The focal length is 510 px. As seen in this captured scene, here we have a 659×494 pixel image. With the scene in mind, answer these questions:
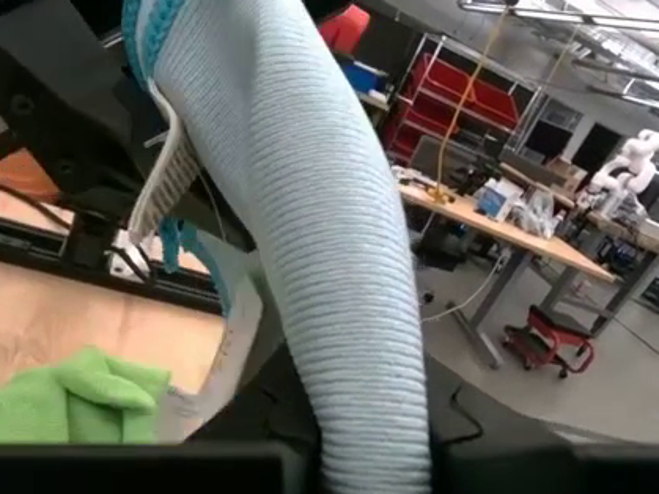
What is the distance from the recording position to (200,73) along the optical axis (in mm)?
101

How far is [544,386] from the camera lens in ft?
10.25

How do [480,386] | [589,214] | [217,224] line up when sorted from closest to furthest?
1. [217,224]
2. [480,386]
3. [589,214]

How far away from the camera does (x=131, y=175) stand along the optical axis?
14.9 centimetres

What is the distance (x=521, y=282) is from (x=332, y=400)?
380.9cm

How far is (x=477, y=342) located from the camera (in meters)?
3.19

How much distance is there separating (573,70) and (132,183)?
5.87 meters

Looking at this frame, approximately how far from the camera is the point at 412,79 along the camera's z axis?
4.87 metres

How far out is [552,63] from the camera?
521.0 centimetres

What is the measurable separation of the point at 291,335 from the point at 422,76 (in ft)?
16.59

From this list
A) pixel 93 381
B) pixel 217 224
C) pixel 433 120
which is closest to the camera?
pixel 217 224

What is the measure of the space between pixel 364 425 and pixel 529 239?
2981 mm

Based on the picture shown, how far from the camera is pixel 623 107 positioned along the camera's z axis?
5.14 meters

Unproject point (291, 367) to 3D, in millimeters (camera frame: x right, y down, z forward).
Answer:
(-6, 19, 78)

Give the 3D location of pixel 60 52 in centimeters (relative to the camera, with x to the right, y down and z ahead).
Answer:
(-6.7, -4.8, 12.1)

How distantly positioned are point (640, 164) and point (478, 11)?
261.6cm

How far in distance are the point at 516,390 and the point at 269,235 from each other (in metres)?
3.12

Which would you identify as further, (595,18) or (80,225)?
(595,18)

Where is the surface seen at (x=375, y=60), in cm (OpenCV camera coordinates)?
(41.6, -176.5, 487.3)

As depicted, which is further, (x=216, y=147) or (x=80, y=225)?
(x=80, y=225)

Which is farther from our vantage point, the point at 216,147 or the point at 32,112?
the point at 32,112

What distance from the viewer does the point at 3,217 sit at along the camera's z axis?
0.64 meters

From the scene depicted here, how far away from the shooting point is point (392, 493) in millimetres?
65
